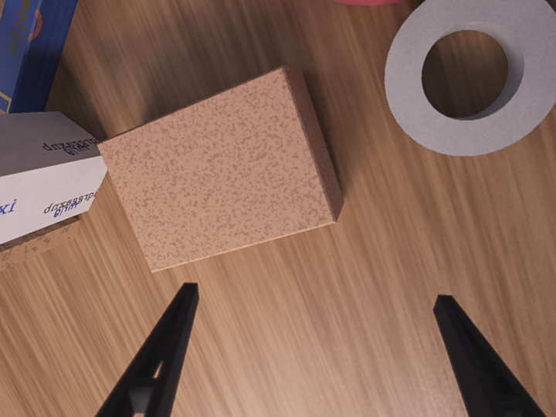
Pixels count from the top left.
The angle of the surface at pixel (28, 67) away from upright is 0°.
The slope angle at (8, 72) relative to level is 0°.
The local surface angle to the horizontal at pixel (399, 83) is 0°.
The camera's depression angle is 69°.
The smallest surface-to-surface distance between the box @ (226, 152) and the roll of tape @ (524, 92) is 3 cm.
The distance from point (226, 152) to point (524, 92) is 10 cm.
